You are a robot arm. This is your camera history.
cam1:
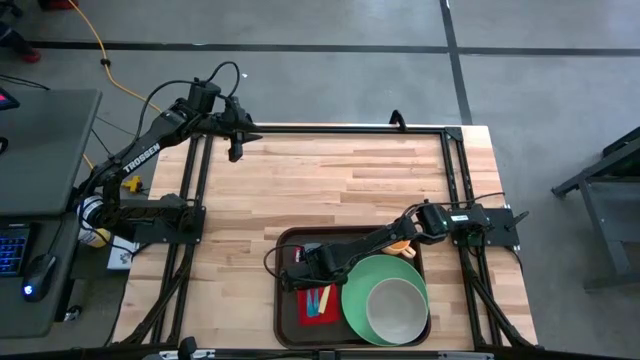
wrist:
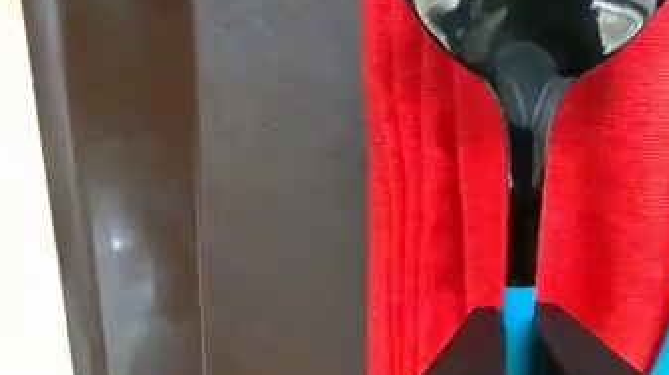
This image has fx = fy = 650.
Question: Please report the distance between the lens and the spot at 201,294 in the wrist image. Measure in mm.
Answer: 162 millimeters.

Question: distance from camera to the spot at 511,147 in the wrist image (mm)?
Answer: 95 millimeters.

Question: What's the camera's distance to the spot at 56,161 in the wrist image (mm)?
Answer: 168 millimeters.

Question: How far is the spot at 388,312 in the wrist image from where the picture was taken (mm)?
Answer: 132 millimeters.

